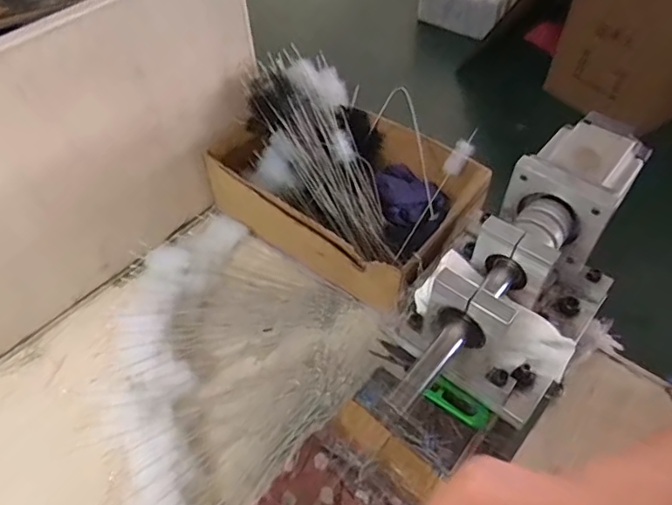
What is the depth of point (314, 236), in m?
0.522
